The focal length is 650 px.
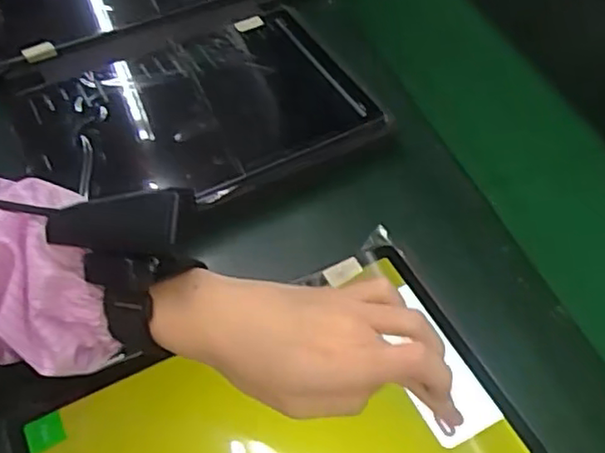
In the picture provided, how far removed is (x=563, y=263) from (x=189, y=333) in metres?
0.28

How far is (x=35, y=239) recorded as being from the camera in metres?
0.34

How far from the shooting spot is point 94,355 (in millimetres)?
355

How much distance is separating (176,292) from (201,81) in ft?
0.86

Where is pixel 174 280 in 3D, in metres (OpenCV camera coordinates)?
(-0.067, 0.028, 0.338)

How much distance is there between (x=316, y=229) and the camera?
0.50 metres

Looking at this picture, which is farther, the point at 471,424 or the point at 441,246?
the point at 441,246

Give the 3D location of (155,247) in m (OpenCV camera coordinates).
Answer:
(-0.070, 0.010, 0.314)

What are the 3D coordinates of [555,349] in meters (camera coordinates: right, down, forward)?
(0.165, 0.080, 0.416)

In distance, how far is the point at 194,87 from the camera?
54.5 centimetres

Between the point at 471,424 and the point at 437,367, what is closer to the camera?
the point at 437,367

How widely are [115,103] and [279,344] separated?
29.3 centimetres

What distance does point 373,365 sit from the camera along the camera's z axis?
0.996 ft

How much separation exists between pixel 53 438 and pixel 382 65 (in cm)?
39.7

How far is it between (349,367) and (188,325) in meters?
0.09

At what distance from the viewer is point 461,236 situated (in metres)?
0.48

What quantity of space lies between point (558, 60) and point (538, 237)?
1.112ft

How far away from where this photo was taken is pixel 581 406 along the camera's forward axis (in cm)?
39.3

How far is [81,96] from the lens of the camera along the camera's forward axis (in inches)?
20.52

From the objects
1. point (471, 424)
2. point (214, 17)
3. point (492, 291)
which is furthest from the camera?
point (214, 17)

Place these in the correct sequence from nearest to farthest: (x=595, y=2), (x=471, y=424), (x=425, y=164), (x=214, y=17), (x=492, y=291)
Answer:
(x=471, y=424)
(x=492, y=291)
(x=425, y=164)
(x=214, y=17)
(x=595, y=2)

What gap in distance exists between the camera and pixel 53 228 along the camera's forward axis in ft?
1.06

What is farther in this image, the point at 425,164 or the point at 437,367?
the point at 425,164
